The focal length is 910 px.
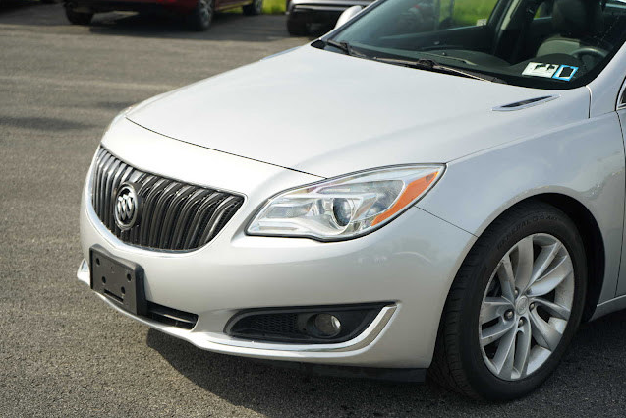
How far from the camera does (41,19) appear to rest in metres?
14.1

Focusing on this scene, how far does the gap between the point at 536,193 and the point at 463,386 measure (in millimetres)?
717

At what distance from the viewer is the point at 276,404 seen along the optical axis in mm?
3285

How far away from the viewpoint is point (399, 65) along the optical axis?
13.2ft

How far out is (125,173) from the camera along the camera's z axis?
3.34m

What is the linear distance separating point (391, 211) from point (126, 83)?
7.02 metres

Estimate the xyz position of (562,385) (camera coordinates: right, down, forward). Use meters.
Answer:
(0.96, 0.68, 3.49)

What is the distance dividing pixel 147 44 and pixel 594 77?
30.8 feet

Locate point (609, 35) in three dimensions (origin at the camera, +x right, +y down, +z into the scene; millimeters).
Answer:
(1241, -723, 3784)

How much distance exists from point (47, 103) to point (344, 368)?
6043mm

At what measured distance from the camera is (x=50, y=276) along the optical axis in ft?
14.5

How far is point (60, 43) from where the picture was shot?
38.6ft

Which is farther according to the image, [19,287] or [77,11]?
[77,11]

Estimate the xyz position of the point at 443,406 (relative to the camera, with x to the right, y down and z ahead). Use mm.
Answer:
(476, 719, 3297)

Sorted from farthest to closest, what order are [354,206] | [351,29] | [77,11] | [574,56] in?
1. [77,11]
2. [351,29]
3. [574,56]
4. [354,206]

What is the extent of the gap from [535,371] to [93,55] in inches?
344

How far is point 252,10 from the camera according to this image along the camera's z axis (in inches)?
643

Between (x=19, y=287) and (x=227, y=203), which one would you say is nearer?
(x=227, y=203)

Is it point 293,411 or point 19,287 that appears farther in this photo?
point 19,287

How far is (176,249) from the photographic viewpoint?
10.2 ft

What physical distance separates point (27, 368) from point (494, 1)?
282 centimetres

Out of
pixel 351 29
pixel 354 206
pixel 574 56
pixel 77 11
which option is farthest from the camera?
pixel 77 11

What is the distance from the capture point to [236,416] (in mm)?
3197
